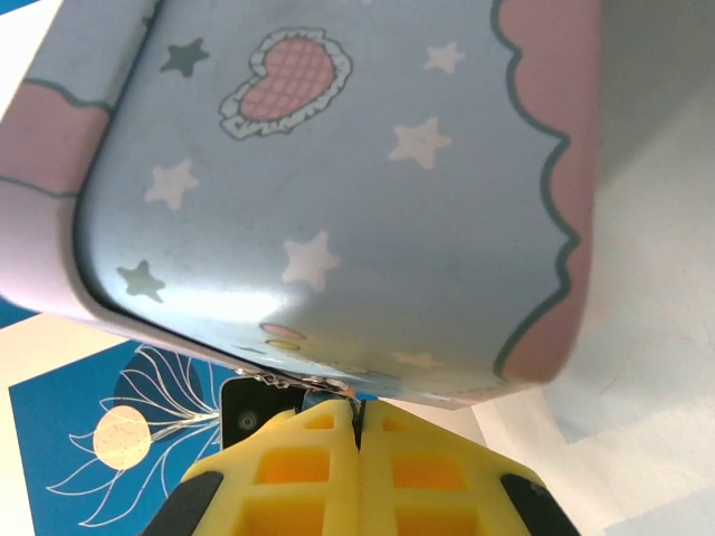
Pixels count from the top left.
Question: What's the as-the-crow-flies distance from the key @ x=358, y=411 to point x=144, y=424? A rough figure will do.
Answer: Best guess: 787 mm.

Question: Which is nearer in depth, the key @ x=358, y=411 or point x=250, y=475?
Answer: Point x=250, y=475 is closer to the camera.

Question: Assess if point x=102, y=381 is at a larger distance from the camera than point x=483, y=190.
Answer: yes

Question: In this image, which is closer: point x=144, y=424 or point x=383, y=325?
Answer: It's point x=383, y=325.

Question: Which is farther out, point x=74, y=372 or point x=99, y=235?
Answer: Point x=74, y=372.

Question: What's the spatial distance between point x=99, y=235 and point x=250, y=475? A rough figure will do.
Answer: Straight line: 40 mm.

